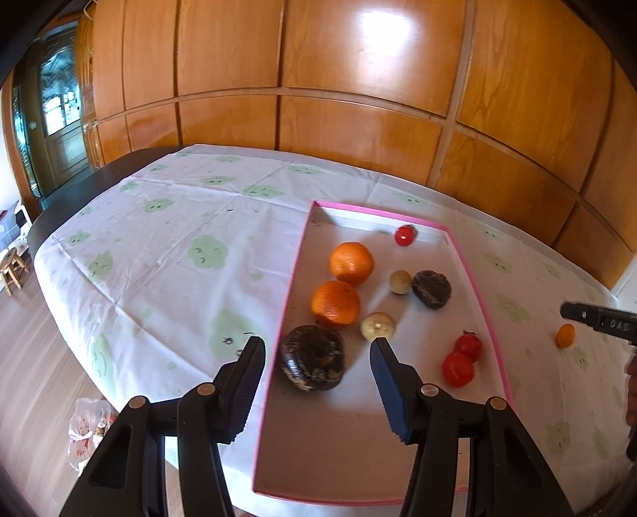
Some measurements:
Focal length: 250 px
Compare pixel (126, 219) with pixel (153, 96): which one is closer to the camera? -> Looks like pixel (126, 219).
For this photo, is pixel (294, 338) or pixel (206, 82) closer to the camera? -> Pixel (294, 338) is nearer the lens.
Pixel (319, 321) vs pixel (353, 474): is the first one farther from the camera? (yes/no) -> Yes
So how far away from us is pixel (252, 325) in this picture in cm? Roughly is fine. -> Around 20 cm.
